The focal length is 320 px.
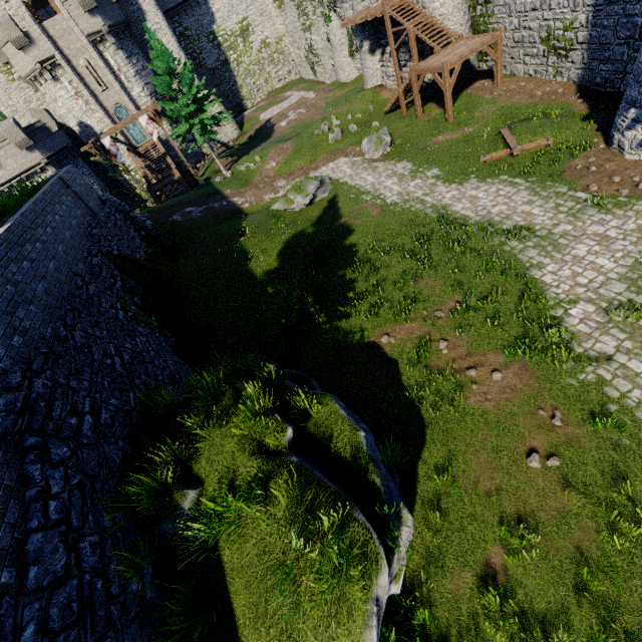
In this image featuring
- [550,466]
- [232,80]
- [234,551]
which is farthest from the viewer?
[232,80]

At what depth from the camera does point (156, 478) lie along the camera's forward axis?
6.19 metres

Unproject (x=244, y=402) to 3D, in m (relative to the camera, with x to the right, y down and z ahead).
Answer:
(-1.72, 1.83, 7.18)

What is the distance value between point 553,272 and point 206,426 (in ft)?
37.4

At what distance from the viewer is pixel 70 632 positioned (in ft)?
14.4

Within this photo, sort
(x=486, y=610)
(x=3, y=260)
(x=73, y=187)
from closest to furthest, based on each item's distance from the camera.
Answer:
(x=486, y=610) < (x=3, y=260) < (x=73, y=187)

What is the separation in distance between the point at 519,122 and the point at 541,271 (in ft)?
37.2

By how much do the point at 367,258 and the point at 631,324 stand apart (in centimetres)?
933

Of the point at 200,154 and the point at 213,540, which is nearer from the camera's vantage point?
the point at 213,540

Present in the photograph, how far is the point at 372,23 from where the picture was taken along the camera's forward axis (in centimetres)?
2708

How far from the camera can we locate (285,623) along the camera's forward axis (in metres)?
4.42

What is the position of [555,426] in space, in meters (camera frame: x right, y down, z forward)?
(5.62, 2.54, 7.71)

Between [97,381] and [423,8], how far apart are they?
1152 inches

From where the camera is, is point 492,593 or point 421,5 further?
point 421,5

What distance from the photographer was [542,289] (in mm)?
10312

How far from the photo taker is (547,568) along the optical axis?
20.4 ft

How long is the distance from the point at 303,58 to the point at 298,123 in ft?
62.5

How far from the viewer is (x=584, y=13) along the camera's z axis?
15.2 m

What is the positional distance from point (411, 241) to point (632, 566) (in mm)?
11951

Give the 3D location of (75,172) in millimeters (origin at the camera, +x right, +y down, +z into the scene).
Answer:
(-12894, -7831, 16875)

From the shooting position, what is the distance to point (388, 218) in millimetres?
16484

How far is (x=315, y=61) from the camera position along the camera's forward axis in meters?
43.7

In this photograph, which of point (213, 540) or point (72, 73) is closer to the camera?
point (213, 540)
